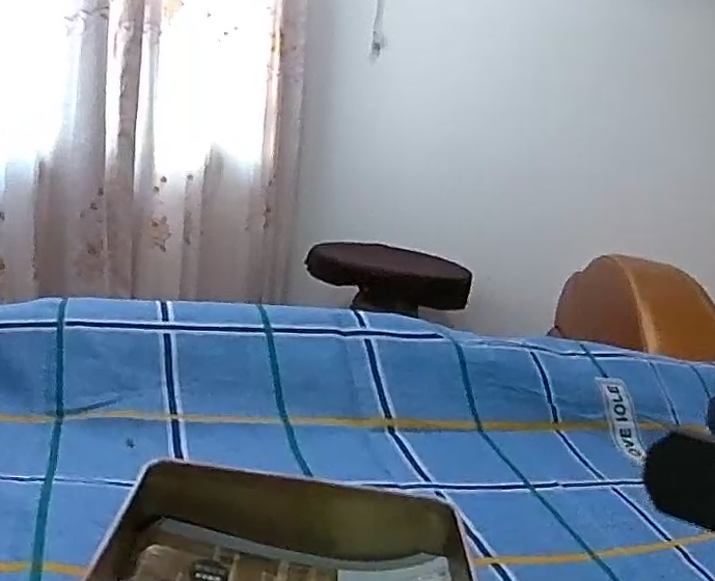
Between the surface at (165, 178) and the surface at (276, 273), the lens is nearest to the surface at (165, 178).
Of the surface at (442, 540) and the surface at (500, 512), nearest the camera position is the surface at (442, 540).
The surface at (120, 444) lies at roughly 37 cm from the camera.
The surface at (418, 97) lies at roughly 261 cm from the camera.
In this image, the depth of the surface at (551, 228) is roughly 258 cm.
